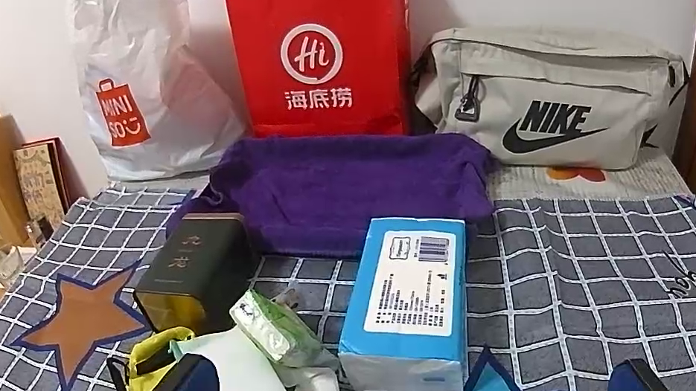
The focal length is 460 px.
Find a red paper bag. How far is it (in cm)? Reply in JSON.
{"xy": [320, 36], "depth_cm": 54.7}
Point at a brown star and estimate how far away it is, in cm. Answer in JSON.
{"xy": [92, 317], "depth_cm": 40.6}
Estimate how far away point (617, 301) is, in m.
0.40
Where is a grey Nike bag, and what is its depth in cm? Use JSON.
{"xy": [539, 96], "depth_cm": 55.8}
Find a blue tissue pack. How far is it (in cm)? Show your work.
Location: (403, 340)
Edges: (348, 305), (465, 308)
Size in pixels = √((465 − 348)² + (308 − 305)²) = 117 px
Real size ≈ 8.9 cm
Distance = focal length × real size / size in pixels = 460 × 8.9 / 117 = 35.0 cm
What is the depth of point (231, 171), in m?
0.58
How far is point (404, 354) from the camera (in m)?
0.31
